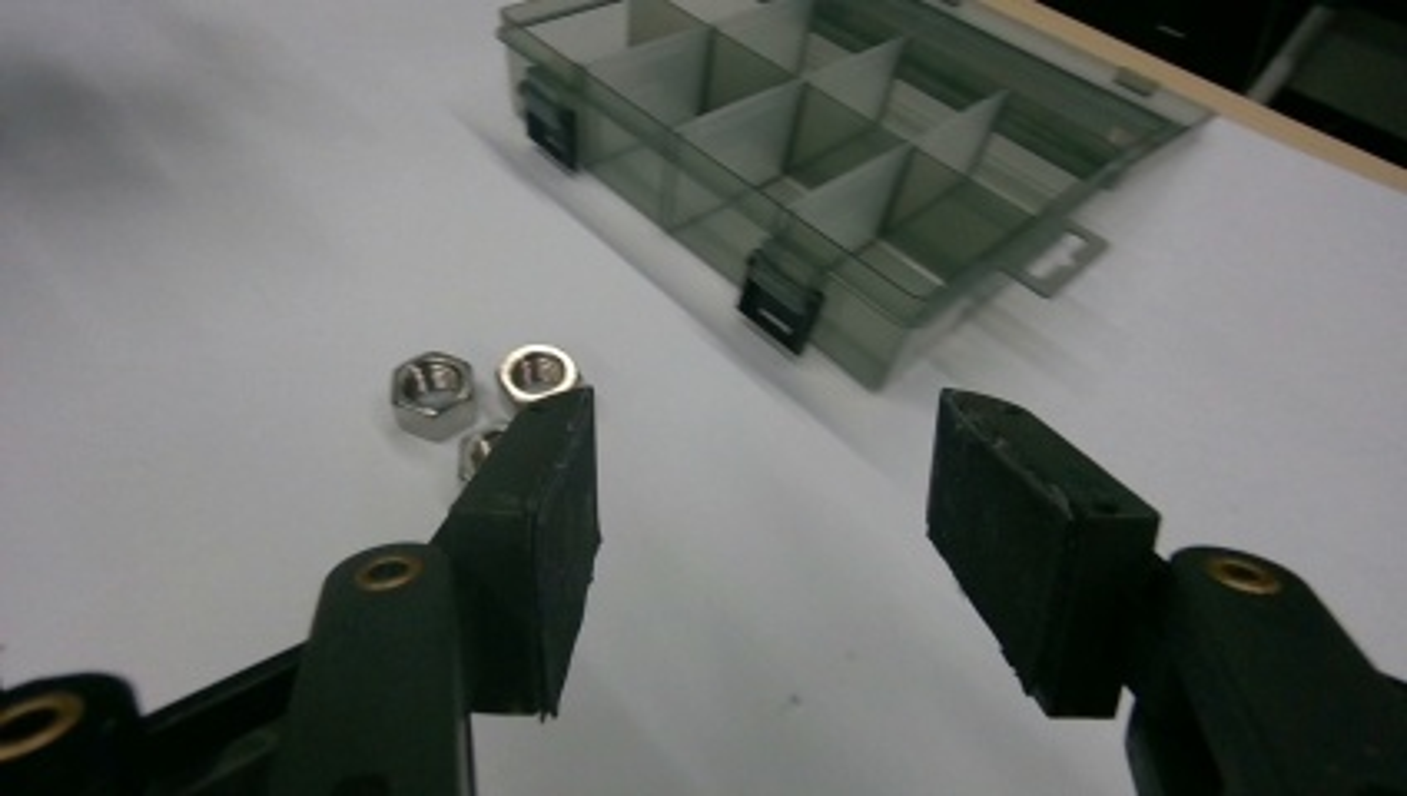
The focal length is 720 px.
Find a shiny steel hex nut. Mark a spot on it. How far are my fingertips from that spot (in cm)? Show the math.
Where the fingertips would meet: pixel (759, 439), depth ≈ 11.2 cm
Shiny steel hex nut: pixel (539, 373), depth ≈ 20.6 cm
Ahead = object depth - fingertip depth = 20.6 - 11.2 = 9.4 cm
Right of the fingertips ≈ -5.5 cm
Down from the fingertips ≈ -1.3 cm
Total distance = √(ahead² + right² + down²) = √(9.4² + (-5.5)² + (-1.3)²) = 11.0 cm
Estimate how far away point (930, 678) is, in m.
0.17
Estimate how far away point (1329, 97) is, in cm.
129.3
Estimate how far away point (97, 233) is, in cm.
23.1
